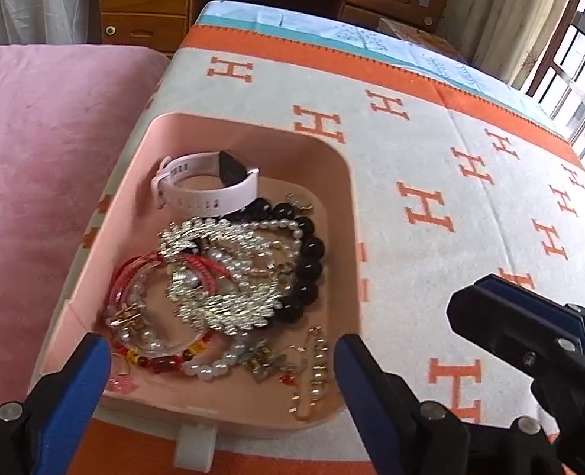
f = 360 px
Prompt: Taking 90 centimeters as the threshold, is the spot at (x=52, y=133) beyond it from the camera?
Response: No.

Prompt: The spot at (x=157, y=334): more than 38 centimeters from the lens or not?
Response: No.

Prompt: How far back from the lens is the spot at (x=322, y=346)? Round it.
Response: Roughly 19 centimeters.

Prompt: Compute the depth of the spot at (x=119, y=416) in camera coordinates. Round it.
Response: Roughly 15 centimeters.

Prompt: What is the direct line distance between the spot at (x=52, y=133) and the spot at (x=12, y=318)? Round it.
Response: Roughly 28 centimeters.

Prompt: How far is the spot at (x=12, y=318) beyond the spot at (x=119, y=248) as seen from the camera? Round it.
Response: Roughly 9 centimeters.

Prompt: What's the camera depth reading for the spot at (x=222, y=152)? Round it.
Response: Roughly 24 centimeters.

